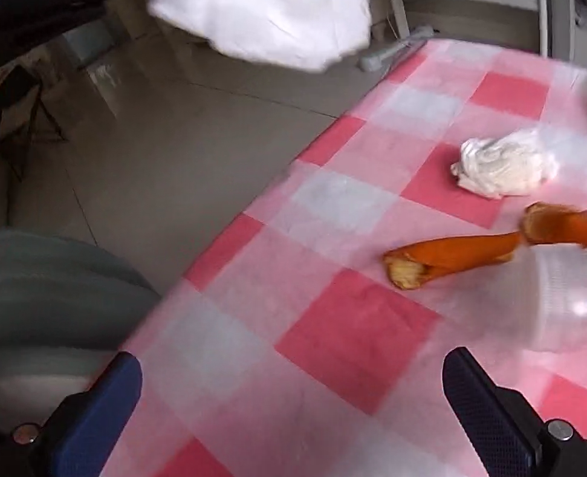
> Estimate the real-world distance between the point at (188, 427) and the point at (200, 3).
about 16.7 cm
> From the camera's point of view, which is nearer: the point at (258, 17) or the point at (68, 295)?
the point at (258, 17)
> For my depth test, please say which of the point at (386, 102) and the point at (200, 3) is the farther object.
the point at (386, 102)
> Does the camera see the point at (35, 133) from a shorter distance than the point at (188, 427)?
no
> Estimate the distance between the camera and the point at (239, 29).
about 10.2 cm
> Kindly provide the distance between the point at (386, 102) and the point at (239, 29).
about 18.6 cm
